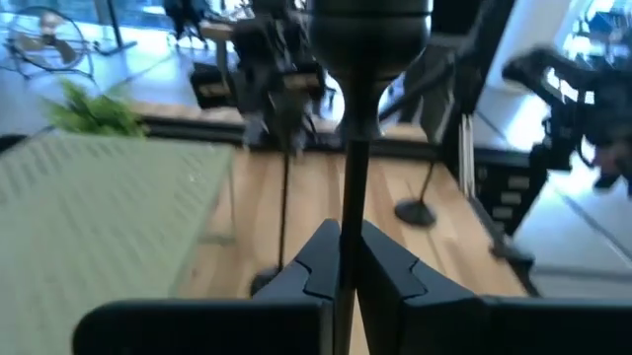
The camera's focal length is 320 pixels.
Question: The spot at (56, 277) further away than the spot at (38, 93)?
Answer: no

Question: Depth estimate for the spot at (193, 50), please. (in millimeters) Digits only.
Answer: 4109

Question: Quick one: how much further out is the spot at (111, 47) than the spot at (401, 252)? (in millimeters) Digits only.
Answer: 3608

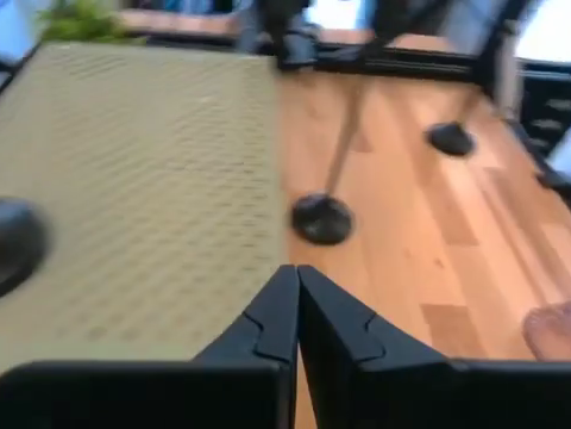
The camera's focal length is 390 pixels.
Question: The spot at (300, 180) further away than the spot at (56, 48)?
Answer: yes

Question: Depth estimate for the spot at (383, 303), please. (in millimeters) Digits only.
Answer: 391

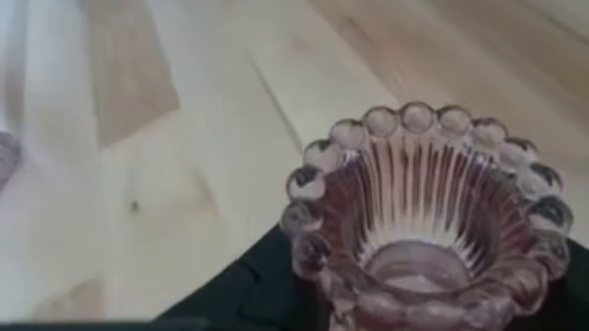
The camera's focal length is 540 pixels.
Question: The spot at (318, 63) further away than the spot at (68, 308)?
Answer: yes

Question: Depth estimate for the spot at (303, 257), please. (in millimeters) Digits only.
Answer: 75

